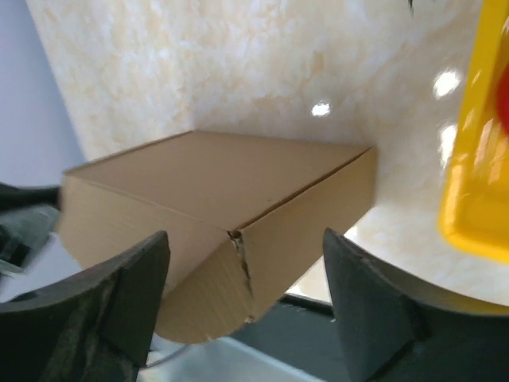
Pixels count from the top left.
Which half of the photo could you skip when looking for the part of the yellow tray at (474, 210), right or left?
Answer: Left.
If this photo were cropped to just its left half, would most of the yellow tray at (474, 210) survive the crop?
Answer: No.
